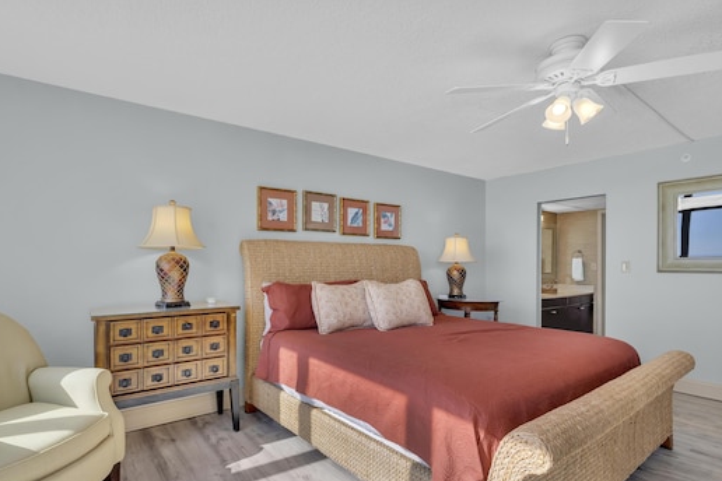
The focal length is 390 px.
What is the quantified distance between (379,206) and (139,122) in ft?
7.85

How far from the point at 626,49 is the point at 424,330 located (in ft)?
6.58

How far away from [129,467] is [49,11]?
2.43 meters

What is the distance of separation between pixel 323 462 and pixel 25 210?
246 centimetres

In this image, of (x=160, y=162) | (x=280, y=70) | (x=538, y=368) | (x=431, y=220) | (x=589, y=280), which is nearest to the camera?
(x=538, y=368)

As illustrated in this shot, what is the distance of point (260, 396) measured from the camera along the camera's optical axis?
285cm

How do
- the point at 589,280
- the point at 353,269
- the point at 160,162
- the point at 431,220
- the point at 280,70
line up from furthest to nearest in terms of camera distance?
1. the point at 589,280
2. the point at 431,220
3. the point at 353,269
4. the point at 160,162
5. the point at 280,70

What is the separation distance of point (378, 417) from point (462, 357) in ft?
1.82

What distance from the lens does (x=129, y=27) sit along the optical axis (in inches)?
75.2

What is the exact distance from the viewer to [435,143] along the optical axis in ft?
12.6

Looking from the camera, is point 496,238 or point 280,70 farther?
point 496,238

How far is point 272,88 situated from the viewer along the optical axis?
2.61 m

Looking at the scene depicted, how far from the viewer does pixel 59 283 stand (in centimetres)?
245

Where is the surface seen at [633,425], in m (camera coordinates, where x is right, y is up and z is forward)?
(1.41, -0.98, 2.11)

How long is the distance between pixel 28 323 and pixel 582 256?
23.2ft

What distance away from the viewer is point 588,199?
195 inches

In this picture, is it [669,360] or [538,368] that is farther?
[669,360]

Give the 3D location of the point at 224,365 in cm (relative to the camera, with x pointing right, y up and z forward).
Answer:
(-99, -90, 269)

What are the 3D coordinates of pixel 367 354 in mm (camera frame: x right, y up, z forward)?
(28, -631, 2129)

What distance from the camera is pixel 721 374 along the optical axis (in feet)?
12.0

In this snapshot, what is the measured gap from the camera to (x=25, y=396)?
6.06 ft

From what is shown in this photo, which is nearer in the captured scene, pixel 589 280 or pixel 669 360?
pixel 669 360

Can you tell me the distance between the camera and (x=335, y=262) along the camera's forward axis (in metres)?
3.67
